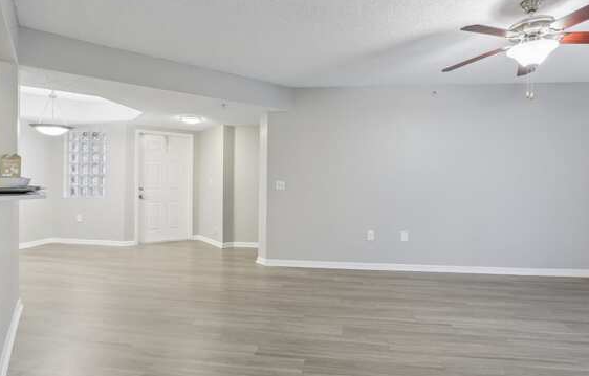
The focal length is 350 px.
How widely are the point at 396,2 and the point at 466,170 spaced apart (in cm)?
293

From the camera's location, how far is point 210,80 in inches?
165

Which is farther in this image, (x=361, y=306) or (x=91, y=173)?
(x=91, y=173)

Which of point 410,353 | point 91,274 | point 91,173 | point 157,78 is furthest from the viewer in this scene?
point 91,173

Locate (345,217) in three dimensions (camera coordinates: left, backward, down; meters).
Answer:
(-0.73, -4.93, 0.42)

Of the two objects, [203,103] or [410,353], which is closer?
[410,353]

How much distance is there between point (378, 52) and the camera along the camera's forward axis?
138 inches

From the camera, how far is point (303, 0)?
2.50 metres

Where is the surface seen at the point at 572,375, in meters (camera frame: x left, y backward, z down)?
(-1.75, -2.14, 1.18)

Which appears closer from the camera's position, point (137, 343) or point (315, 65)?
point (137, 343)

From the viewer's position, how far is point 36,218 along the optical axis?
21.2ft

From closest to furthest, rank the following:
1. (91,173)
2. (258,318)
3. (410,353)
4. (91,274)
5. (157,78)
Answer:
(410,353) → (258,318) → (157,78) → (91,274) → (91,173)

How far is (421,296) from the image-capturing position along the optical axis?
3669 millimetres

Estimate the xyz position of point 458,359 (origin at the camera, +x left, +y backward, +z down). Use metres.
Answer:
(-1.12, -2.33, 1.17)

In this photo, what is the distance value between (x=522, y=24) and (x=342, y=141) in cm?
268

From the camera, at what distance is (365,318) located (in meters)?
3.06

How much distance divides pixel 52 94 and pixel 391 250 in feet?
19.1

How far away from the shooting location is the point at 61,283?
4.13 m

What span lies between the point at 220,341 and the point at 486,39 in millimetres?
3427

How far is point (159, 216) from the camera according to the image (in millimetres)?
7005

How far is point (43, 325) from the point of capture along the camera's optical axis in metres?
2.93

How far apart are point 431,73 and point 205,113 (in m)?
3.21

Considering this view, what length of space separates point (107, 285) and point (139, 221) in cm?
289
